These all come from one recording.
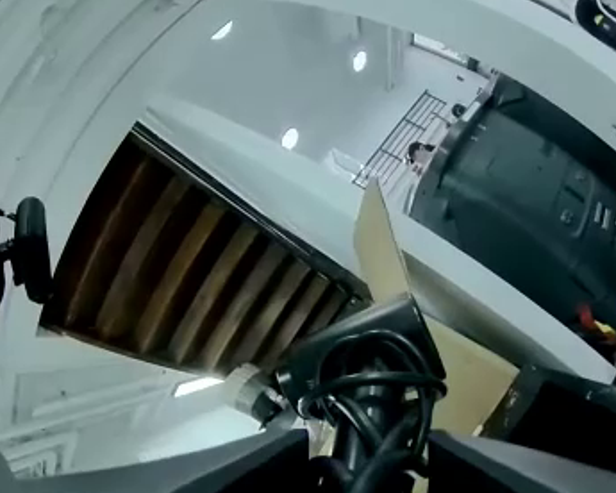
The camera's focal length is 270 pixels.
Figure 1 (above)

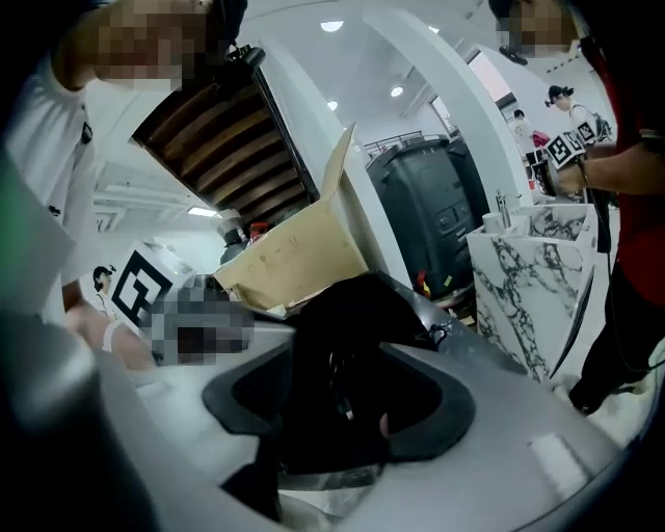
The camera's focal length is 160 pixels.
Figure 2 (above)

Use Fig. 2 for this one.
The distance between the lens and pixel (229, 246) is 1.499 meters.
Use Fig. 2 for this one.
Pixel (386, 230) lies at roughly 0.723 meters from the camera.
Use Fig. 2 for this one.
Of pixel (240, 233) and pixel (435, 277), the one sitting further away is pixel (240, 233).
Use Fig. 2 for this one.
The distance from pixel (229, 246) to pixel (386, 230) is 1.566 meters.
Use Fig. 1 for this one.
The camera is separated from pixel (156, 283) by 1.770 meters.
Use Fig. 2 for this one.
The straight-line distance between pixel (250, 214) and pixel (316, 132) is 1.761 meters.
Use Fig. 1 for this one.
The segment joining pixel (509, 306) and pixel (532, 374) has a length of 0.298 meters.
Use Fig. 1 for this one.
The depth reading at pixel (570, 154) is 0.735 meters.
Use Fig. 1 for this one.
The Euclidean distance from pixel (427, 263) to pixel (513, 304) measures 0.278 meters.
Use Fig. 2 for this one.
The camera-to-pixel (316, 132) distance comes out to 0.739 meters.
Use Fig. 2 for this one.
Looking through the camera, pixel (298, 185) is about 2.075 meters away.
